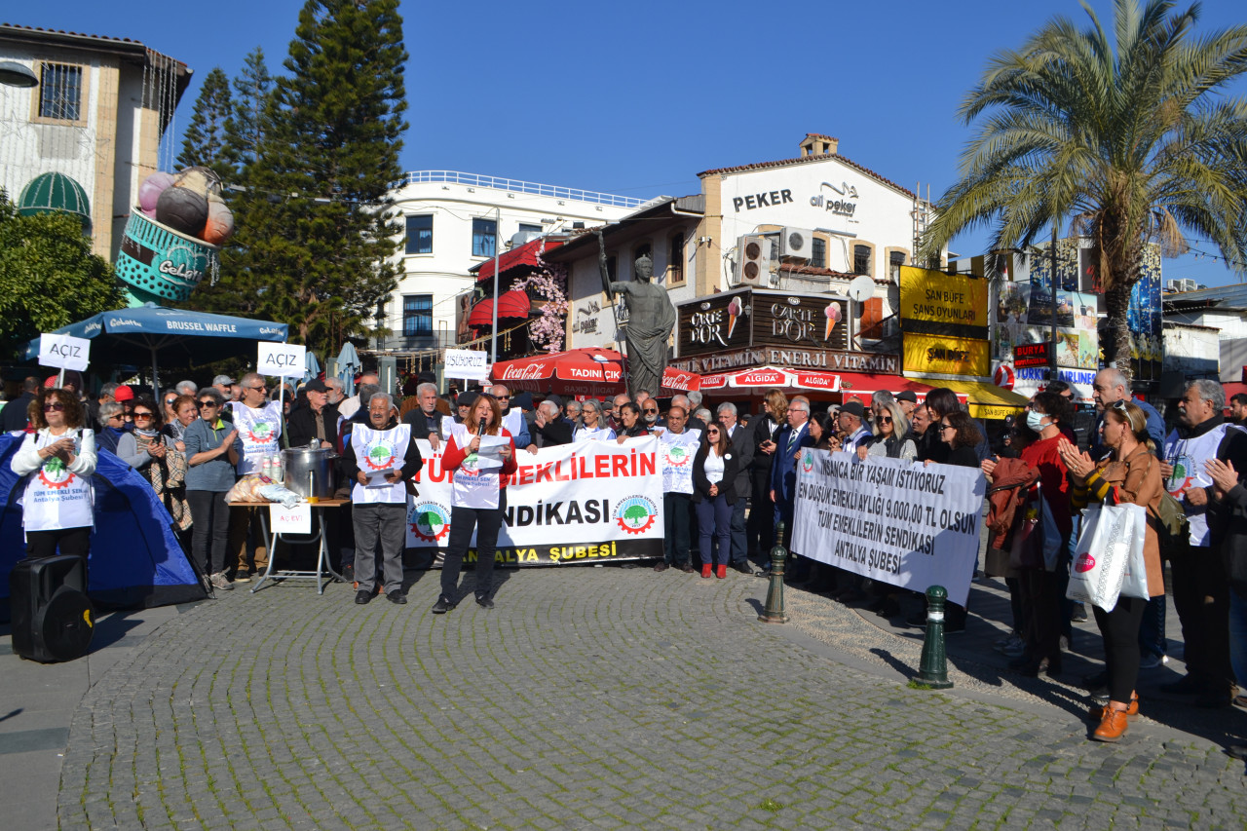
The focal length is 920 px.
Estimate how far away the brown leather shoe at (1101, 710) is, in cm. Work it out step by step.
Edges: (1089, 714), (1139, 701)
True span across the line of sight ≈ 29.6 cm
Span in the image = √((1139 − 1089)² + (714 − 701)²) = 52 px
Depth = focal length × true span ÷ span in the image = 920 × 29.6 ÷ 52 = 523.7 cm
